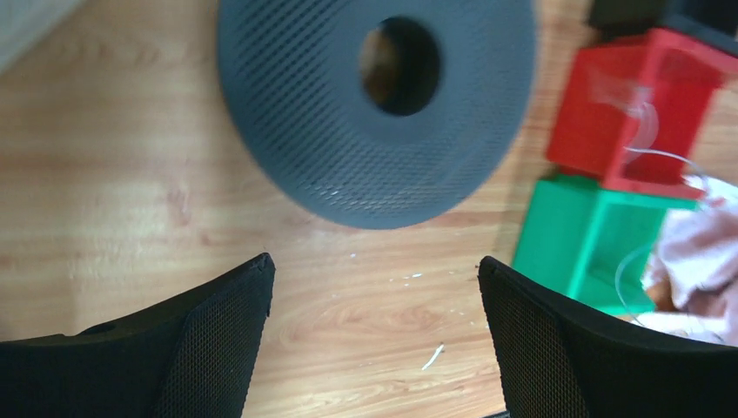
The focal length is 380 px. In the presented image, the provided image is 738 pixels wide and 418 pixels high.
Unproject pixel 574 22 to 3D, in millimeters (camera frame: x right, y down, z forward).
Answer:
(175, -168, 328)

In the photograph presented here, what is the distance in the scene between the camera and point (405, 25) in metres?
0.22

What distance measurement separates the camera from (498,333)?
124mm

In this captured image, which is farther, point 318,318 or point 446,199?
point 318,318

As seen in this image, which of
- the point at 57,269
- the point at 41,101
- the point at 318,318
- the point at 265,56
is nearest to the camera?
the point at 265,56

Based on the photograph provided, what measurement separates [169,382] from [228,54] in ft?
0.50

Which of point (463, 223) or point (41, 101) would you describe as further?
point (463, 223)

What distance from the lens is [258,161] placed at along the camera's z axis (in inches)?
7.90

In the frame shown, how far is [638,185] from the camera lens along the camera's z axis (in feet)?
1.02

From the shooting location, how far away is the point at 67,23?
0.20m

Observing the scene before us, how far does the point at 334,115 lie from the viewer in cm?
20.7

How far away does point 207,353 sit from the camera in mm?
92

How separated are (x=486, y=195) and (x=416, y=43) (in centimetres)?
16.9

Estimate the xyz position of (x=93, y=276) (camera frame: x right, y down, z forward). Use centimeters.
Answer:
(-19.0, 4.3, 24.9)

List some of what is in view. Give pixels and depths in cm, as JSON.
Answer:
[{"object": "counter", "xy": [114, 191], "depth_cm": 23.8}]

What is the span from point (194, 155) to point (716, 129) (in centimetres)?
58.4

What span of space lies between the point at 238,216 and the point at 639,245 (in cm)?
42.2

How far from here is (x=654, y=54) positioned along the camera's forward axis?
10.60 inches
